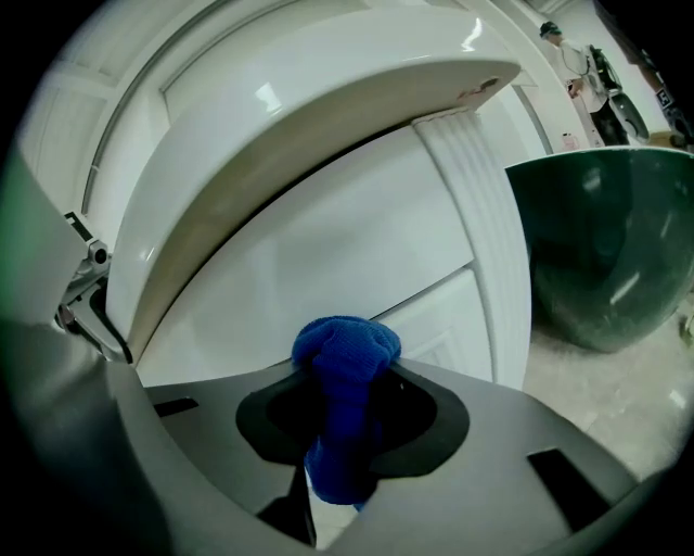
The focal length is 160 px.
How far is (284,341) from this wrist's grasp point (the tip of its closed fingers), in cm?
4.1

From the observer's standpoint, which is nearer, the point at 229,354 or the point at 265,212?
the point at 265,212

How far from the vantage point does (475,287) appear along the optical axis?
0.10 meters

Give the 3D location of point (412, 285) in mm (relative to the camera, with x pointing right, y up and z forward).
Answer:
(38, -5, 96)

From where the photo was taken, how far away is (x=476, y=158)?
0.239 feet

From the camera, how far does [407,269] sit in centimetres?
9.3

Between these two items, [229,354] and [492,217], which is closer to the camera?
[492,217]

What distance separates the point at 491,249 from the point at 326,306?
0.11 m

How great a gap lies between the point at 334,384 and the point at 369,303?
2.01 inches

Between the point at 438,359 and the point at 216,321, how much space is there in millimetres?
181

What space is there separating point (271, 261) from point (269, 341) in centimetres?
6.1

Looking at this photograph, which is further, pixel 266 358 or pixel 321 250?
pixel 266 358

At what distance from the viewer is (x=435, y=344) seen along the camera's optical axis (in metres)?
0.11

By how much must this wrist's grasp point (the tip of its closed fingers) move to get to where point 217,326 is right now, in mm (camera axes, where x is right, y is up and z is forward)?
(-100, 13, 1)

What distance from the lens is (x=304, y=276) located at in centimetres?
9.5

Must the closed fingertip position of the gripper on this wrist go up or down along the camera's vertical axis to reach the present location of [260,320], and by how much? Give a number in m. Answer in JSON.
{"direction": "up", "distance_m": 0.022}

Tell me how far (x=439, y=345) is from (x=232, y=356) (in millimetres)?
171

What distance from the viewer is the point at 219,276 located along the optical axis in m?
0.10

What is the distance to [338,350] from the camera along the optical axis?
82 millimetres

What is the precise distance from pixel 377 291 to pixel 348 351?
0.04 metres

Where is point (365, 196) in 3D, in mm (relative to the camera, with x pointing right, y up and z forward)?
(8, 43, 82)

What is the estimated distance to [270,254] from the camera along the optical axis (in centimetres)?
9.1

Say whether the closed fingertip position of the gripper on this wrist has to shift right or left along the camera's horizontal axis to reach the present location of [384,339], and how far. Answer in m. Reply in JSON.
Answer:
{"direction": "right", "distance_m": 0.028}

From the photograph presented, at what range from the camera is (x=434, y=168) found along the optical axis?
77 mm

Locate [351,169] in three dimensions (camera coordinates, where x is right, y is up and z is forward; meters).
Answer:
(0.001, 0.056, 0.078)
